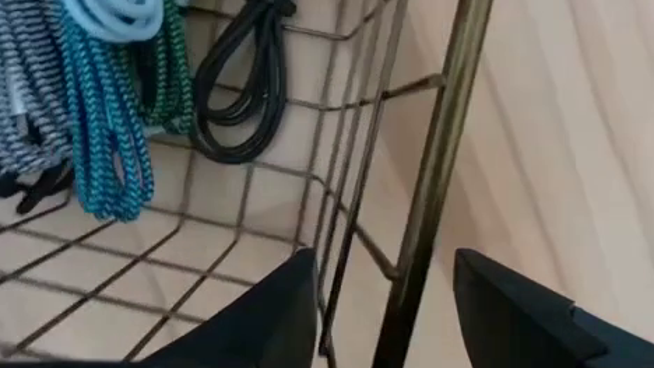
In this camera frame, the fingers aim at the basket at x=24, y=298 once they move down.
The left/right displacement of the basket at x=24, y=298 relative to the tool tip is 15.7 cm to the left.
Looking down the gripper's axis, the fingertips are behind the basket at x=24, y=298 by 7.7 cm.
